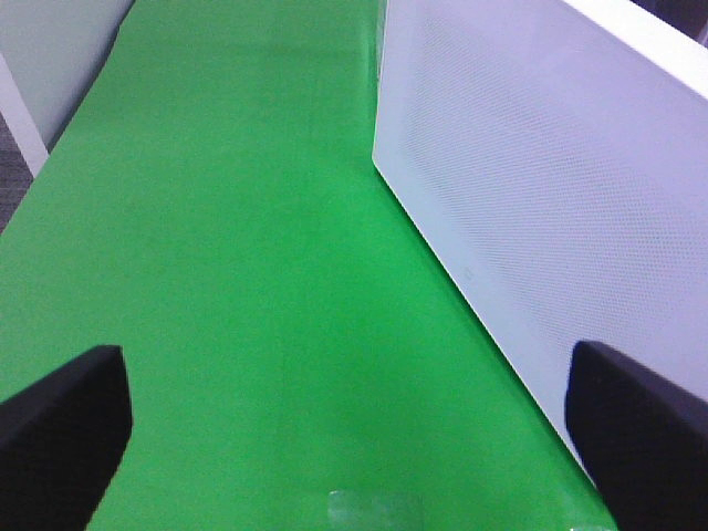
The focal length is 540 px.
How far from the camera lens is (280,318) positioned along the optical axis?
0.423 metres

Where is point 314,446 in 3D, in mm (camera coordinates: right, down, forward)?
(-24, 134, 359)

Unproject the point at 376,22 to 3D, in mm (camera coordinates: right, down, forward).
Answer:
(33, -289, 726)

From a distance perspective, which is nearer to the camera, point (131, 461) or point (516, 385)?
point (131, 461)

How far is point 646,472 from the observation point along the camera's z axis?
0.094 meters

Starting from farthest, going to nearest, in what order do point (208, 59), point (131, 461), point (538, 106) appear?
point (208, 59) > point (131, 461) > point (538, 106)

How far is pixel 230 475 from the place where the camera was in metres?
0.347

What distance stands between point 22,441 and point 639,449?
0.332 feet

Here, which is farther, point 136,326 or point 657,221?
point 136,326

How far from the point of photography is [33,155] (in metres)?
0.578

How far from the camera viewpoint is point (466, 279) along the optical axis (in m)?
0.422

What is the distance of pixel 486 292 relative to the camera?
399mm

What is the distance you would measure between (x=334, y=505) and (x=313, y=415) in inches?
2.30

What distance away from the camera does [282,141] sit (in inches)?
22.21

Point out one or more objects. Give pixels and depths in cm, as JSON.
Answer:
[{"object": "microwave", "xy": [531, 188], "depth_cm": 31.9}]

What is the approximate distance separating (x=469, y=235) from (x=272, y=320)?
0.163 meters

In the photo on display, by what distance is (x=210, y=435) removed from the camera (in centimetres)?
36.3

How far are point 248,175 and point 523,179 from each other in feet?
0.953
